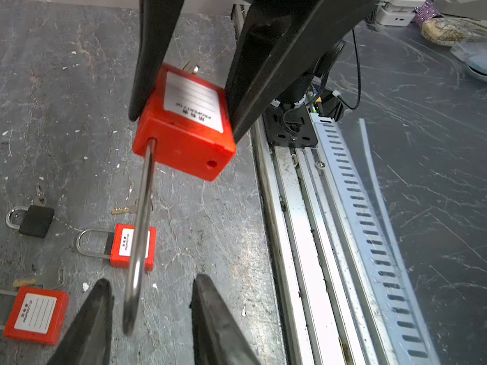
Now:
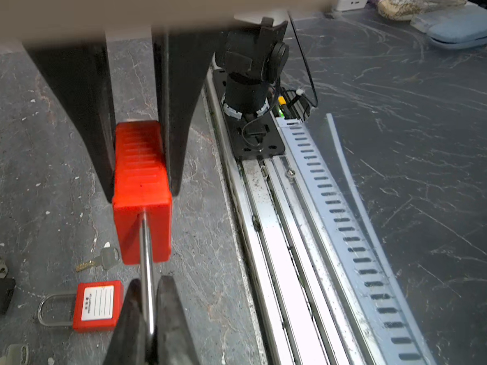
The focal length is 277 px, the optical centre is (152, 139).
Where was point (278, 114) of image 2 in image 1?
[312, 110]
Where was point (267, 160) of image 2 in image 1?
[298, 149]
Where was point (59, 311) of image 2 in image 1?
[94, 245]
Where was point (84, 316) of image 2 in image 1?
[122, 252]
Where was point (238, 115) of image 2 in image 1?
[276, 104]
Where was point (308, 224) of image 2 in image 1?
[331, 213]
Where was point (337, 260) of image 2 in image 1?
[355, 248]
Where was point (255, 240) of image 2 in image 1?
[281, 218]
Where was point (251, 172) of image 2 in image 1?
[282, 158]
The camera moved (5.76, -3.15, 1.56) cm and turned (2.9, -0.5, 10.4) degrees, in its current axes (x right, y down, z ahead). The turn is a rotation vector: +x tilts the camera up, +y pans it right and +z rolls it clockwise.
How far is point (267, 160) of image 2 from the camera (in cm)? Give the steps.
In image 1: (298, 149)
Lens distortion: small
With the camera's turn undone = (298, 149) rotated by (-2.9, 0.5, -10.4) degrees = (302, 136)
Disparity in x = 302 - 267 = 35 px
Pixels from centre = 302 - 152 = 150 px
Depth = (focal length * move right - pixels from centre * move ahead) / disparity = (277 * 5.76 - 150 * 1.56) / 35 = (1595.52 - 234) / 35 = 1361.52 / 35 = 38.9 cm
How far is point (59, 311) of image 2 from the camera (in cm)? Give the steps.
In image 1: (94, 245)
Lens distortion: small, but non-square pixels can throw off triangulation
Estimated depth: about 29.0 cm
